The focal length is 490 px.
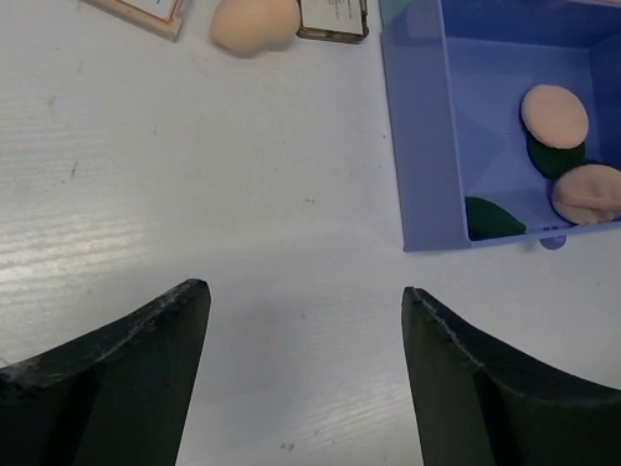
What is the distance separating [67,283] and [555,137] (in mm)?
367

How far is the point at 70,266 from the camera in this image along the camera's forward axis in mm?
273

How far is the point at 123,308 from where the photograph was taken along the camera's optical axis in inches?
11.10

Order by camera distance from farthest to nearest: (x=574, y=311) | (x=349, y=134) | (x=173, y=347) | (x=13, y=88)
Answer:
1. (x=574, y=311)
2. (x=349, y=134)
3. (x=13, y=88)
4. (x=173, y=347)

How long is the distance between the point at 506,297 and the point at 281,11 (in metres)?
0.271

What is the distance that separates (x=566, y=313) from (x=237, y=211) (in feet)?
0.973

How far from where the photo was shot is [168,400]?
0.377 feet

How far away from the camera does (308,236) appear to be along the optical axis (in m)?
0.328

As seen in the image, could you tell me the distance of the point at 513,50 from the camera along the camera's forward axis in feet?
1.329

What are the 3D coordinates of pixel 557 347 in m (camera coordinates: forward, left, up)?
(0.404, -0.209, -0.097)

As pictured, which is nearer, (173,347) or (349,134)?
(173,347)

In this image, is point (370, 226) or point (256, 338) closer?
point (256, 338)

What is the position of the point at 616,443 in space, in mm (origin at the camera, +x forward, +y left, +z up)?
(45, -29, -20)

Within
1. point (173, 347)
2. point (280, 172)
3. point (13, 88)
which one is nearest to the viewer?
point (173, 347)

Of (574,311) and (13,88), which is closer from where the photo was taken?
(13,88)

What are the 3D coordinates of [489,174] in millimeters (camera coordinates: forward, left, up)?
(387, -144, 47)

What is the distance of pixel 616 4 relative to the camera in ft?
1.172

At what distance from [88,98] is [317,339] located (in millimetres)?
203

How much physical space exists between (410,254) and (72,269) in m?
0.222

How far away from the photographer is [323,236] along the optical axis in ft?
1.089

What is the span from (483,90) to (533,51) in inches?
2.73

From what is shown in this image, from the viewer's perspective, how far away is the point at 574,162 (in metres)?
0.410

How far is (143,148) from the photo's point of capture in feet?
0.961
